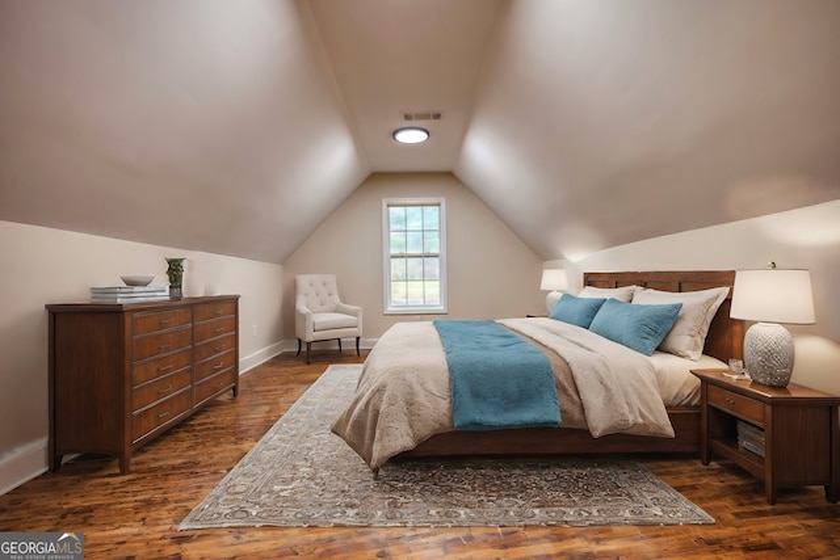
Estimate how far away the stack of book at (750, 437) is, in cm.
193.2
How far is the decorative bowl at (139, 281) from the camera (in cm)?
238.3
